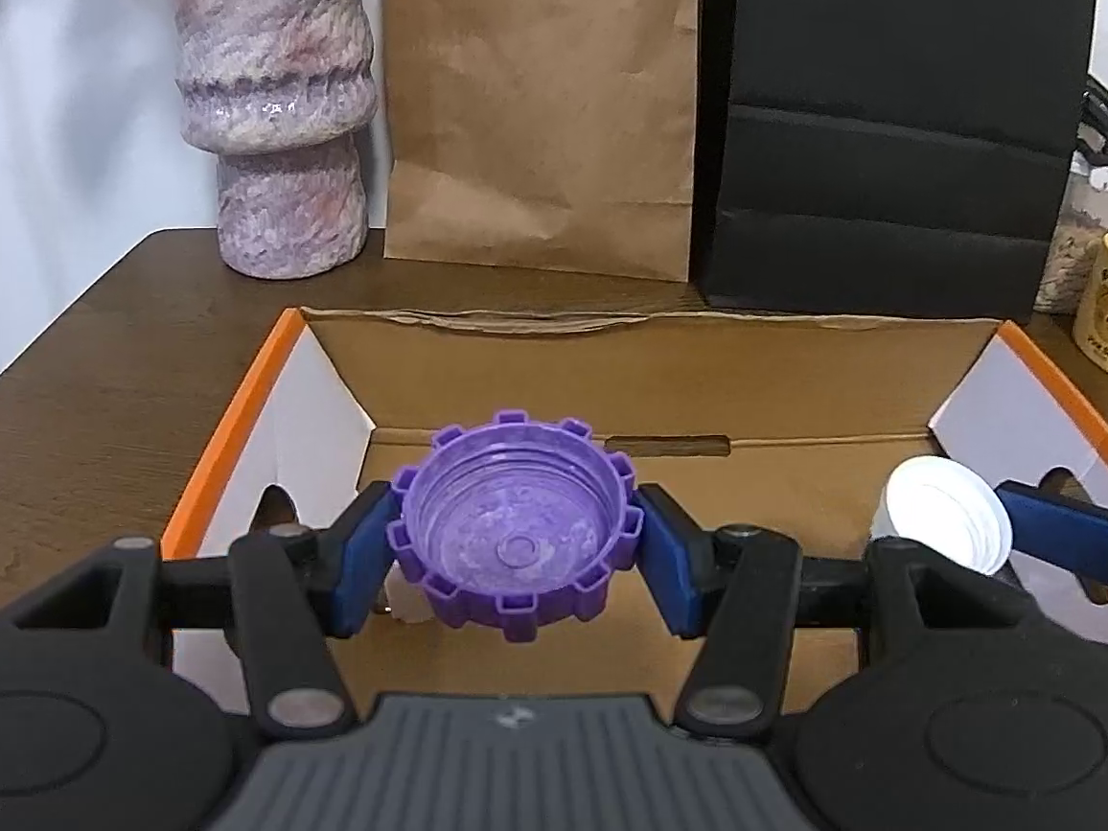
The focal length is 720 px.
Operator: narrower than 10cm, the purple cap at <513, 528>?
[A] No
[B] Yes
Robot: B
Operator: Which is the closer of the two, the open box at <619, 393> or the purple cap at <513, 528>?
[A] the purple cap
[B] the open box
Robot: A
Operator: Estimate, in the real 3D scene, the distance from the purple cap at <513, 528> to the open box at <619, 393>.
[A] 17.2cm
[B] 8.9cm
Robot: A
